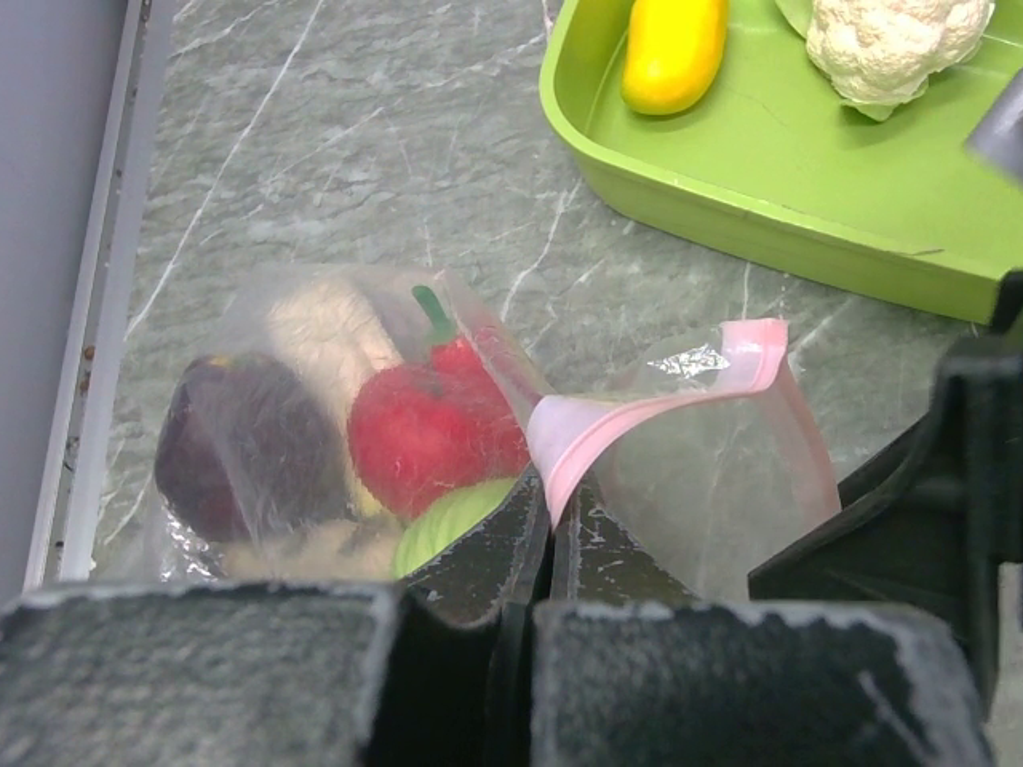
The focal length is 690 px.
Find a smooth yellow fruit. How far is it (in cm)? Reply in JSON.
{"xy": [659, 43], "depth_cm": 43.0}
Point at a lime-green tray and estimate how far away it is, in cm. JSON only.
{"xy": [852, 200], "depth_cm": 43.5}
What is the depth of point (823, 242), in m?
0.348
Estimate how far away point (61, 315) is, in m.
0.448
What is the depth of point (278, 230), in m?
0.441
